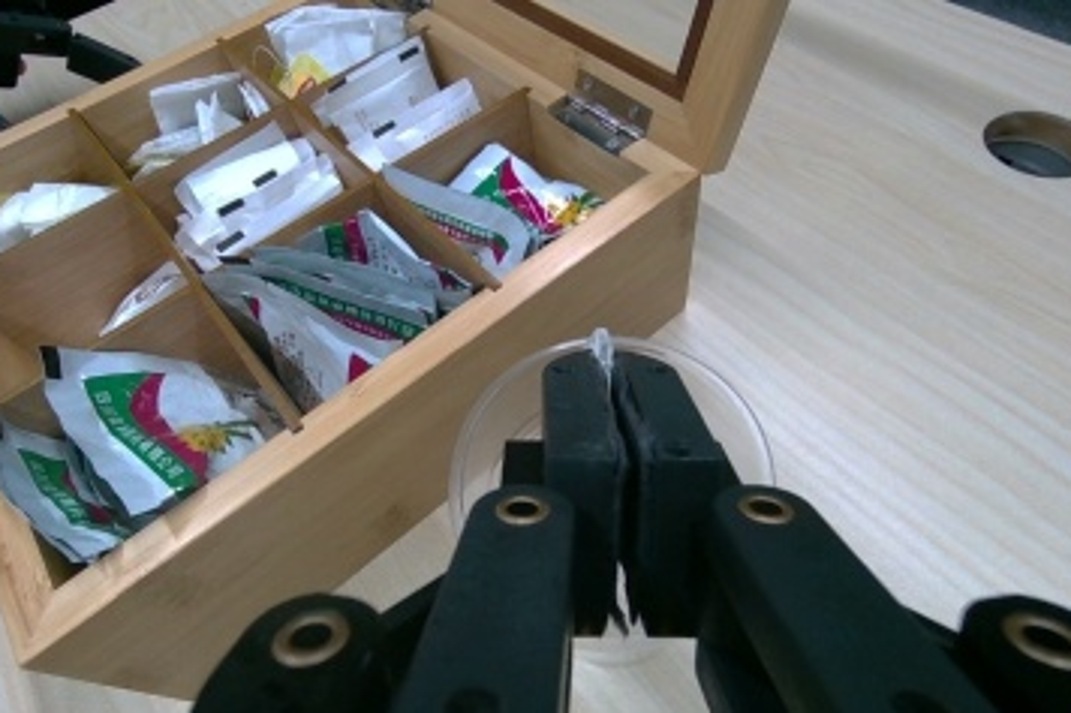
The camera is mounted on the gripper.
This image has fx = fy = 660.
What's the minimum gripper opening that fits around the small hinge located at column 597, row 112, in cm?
1.8 cm
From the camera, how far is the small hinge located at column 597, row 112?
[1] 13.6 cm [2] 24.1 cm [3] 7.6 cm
[2] 24.1 cm
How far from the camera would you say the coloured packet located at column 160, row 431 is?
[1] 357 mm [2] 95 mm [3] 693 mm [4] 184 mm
[4] 184 mm
